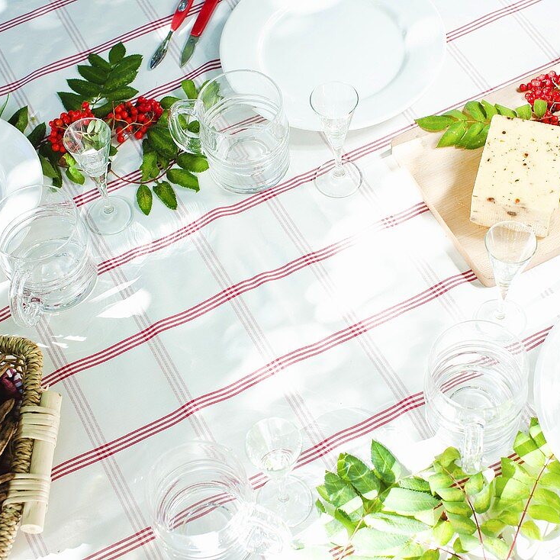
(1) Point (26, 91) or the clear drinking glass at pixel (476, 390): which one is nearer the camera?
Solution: The clear drinking glass at pixel (476, 390).
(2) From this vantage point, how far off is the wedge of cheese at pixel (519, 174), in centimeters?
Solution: 124.5 centimeters.
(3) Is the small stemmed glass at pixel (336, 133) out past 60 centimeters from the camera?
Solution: Yes.
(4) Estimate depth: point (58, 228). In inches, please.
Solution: 50.6 inches.
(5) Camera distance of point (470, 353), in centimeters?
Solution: 116.6 centimeters.
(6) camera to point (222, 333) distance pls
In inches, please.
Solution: 49.2 inches.
